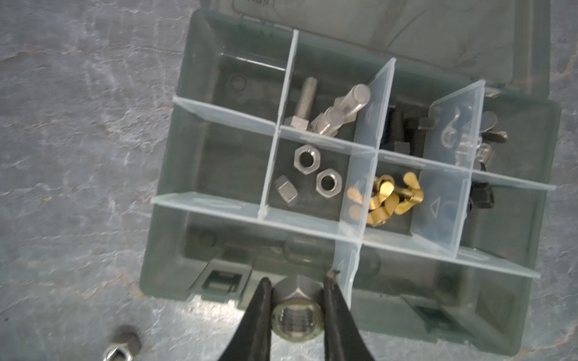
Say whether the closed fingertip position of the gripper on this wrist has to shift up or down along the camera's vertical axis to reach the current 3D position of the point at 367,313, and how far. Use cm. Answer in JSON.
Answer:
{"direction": "down", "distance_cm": 6.0}

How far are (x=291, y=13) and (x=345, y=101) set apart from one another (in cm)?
10.5

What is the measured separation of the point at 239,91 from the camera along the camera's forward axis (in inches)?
7.54

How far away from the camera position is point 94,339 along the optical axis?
7.40 inches

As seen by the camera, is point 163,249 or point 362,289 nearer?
point 163,249

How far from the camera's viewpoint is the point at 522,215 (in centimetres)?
17.5

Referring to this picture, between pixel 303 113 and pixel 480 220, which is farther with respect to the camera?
pixel 480 220

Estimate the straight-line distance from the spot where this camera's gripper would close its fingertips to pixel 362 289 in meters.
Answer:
0.14

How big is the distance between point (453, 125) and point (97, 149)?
1.033 ft

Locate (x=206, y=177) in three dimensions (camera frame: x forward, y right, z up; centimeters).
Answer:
(19.1, -8.4, -0.3)

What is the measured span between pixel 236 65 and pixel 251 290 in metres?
0.19

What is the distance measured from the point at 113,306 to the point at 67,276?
48 millimetres

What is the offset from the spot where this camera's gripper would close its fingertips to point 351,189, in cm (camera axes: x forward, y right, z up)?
(8.5, 5.0, 3.8)

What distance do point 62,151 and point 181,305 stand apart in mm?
171

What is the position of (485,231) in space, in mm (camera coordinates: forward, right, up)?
(201, 186, -54)

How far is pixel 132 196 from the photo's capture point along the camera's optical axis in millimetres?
190

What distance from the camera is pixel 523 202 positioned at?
0.575ft

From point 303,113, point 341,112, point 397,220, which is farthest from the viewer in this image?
point 397,220

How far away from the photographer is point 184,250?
0.628ft

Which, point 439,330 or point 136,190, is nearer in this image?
point 439,330

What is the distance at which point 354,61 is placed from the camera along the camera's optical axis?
160 mm

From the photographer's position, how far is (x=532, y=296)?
217 millimetres

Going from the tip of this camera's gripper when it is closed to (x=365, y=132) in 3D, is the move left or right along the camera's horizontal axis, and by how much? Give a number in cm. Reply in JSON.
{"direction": "right", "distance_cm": 5.9}

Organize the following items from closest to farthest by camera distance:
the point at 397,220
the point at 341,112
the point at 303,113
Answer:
the point at 341,112, the point at 303,113, the point at 397,220

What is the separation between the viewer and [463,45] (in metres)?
0.21

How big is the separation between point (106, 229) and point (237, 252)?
4.83 inches

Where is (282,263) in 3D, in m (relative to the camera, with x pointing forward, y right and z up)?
(0.196, -0.013, -0.081)
